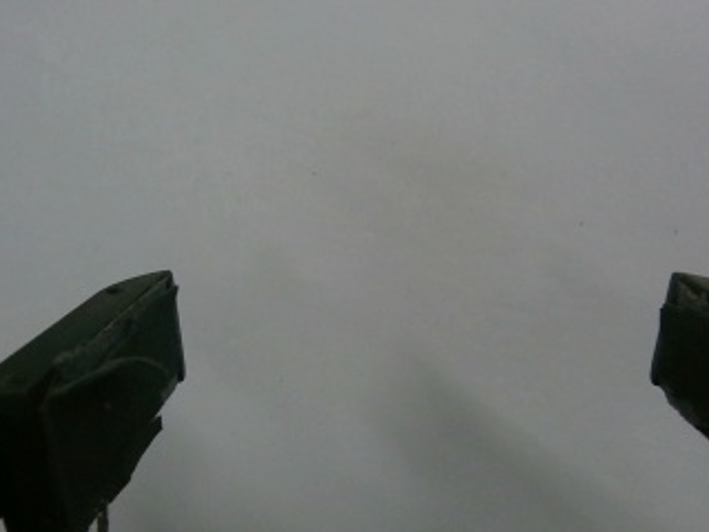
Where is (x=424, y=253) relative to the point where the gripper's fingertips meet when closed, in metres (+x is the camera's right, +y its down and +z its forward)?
(0.013, -0.011, 0.063)

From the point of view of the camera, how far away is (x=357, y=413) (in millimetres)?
153

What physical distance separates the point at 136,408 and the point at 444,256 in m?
0.122

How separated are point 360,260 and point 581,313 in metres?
0.079

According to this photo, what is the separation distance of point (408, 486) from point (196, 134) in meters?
0.161

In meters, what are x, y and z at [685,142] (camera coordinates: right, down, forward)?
(0.135, -0.050, 0.190)

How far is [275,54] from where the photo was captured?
0.228 metres

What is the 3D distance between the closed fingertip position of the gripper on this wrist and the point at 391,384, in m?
0.054

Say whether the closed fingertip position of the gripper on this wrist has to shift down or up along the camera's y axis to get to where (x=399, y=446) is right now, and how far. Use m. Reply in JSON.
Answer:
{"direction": "down", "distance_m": 0.049}

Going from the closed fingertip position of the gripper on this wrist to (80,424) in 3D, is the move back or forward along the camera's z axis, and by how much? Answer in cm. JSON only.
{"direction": "back", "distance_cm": 4.9}

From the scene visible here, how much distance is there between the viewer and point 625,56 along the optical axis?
0.215m

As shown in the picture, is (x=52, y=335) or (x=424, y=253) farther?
(x=424, y=253)

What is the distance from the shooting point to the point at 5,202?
194mm

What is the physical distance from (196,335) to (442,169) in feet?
0.366

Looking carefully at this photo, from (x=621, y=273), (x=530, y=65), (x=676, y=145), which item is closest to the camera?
(x=621, y=273)

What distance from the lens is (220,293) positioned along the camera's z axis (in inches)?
6.79

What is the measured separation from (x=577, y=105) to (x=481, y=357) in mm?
122

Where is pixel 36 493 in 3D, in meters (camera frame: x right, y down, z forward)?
(-0.039, 0.028, 0.060)

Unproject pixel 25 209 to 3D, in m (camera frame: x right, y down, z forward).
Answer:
(-0.130, -0.022, 0.193)

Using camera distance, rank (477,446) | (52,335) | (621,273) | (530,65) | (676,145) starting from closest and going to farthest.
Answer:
(52,335), (477,446), (621,273), (676,145), (530,65)

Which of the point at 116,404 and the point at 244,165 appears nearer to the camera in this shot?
the point at 116,404

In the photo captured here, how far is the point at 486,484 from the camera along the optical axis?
14.2 centimetres

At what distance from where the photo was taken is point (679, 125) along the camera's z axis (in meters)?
0.194

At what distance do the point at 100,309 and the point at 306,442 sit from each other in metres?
0.091

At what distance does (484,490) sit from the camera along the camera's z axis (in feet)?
0.464

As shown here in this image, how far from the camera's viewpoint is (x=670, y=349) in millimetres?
82
